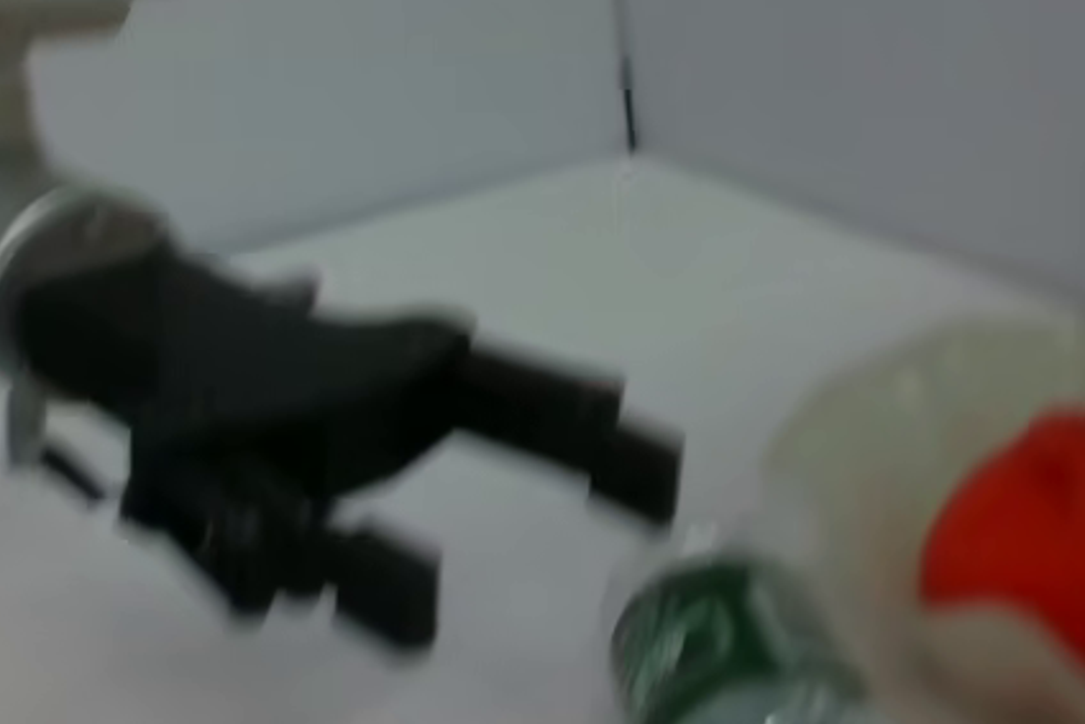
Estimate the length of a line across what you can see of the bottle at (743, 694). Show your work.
Real size ≈ 5.4 cm
Edges: (633, 721), (852, 669)
Apparent size = √((852 − 633)² + (721 − 669)²) = 225 px
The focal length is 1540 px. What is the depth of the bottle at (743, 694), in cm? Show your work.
Distance = focal length × real size / apparent size = 1540 × 5.4 / 225 = 37.0 cm
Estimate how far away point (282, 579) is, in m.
0.30
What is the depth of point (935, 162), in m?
0.73
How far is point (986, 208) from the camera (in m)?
0.71
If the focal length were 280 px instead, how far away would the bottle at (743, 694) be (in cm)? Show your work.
Distance = focal length × real size / apparent size = 280 × 5.4 / 225 = 6.7 cm
